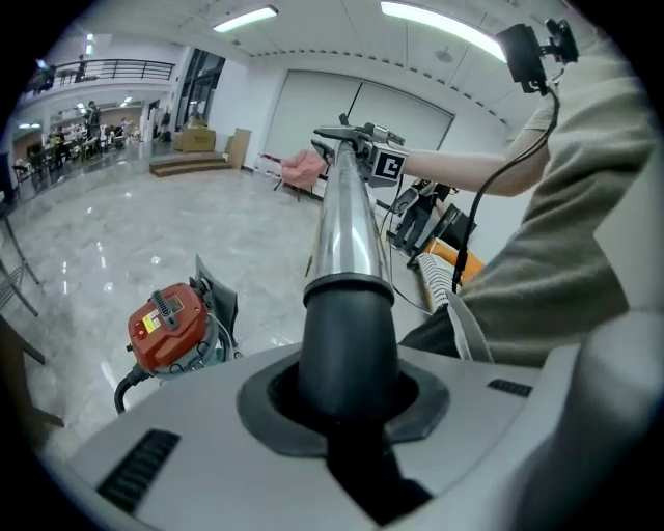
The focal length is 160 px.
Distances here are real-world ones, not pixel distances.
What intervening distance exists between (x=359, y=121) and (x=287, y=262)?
113.01 inches

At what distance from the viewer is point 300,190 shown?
306.4 cm

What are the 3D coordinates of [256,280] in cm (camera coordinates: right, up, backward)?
(-56.8, -11.6, -106.6)

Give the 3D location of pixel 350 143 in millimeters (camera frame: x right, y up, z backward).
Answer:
(30, 242, -268)

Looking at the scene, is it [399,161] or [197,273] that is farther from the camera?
[197,273]

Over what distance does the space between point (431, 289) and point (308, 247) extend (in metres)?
1.295

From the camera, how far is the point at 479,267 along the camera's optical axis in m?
1.379

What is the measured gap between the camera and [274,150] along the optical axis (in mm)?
2922

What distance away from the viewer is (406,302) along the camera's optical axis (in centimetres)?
148.5

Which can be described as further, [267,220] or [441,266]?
[267,220]

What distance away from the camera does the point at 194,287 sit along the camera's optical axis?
0.433 metres

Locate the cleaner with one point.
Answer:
[169,327]

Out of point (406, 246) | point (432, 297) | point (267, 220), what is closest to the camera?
point (432, 297)

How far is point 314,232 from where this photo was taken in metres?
1.941

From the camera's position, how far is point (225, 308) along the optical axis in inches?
20.90

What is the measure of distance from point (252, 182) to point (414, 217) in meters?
3.062

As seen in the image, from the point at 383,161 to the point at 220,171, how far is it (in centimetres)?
407.0

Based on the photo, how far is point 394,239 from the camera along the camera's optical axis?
2.512 m

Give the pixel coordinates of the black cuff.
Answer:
(348, 343)
